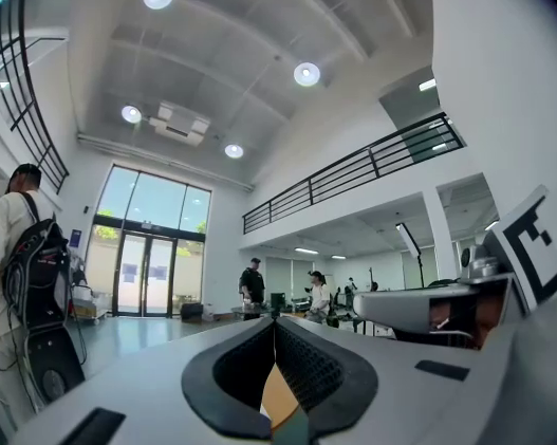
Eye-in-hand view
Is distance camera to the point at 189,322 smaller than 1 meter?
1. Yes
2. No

2.

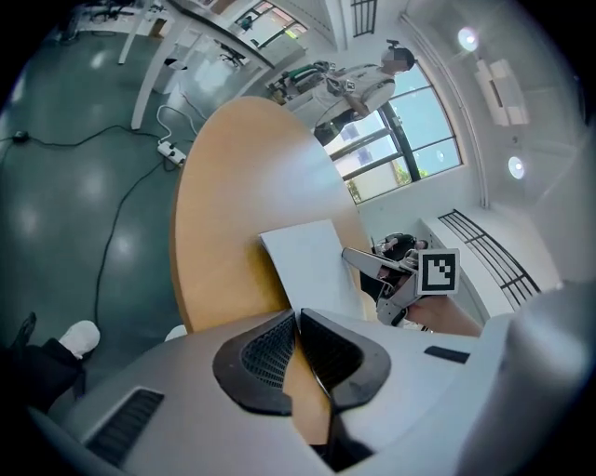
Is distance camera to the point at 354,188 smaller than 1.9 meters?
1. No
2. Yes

1.

